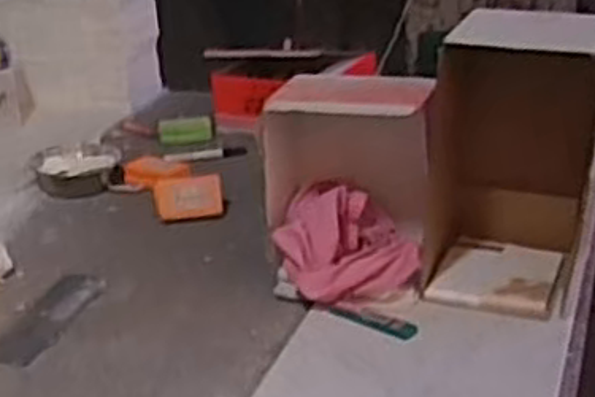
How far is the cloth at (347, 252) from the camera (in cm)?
122.0
